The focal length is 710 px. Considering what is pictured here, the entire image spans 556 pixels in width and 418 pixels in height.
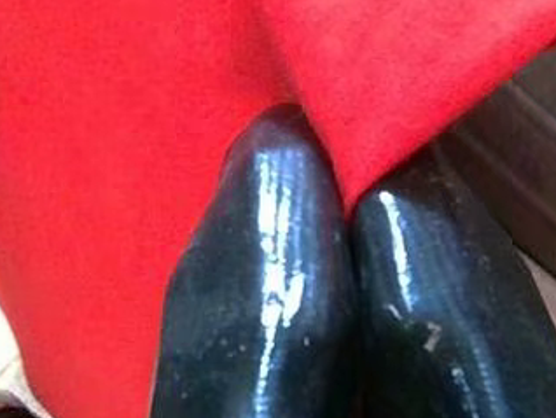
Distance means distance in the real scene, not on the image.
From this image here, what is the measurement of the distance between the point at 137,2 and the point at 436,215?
80 mm

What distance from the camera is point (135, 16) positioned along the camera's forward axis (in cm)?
12.2

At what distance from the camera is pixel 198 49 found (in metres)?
0.110

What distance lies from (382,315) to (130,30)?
84mm

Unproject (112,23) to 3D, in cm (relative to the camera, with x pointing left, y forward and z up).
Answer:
(3.1, 12.8, 3.4)

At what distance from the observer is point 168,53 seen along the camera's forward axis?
117mm

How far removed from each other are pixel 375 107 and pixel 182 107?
0.187ft

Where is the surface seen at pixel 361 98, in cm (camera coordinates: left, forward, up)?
(-0.8, 6.7, 1.1)

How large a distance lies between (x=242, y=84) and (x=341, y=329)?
0.052 m

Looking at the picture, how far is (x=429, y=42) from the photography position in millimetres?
68

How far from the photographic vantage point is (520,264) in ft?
0.206

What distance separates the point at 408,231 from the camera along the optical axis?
6.1cm

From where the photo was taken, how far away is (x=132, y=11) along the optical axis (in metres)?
0.123

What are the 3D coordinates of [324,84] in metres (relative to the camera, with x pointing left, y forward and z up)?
(-0.005, 0.069, 0.012)

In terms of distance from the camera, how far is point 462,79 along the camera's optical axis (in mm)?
66

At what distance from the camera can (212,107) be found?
0.111m
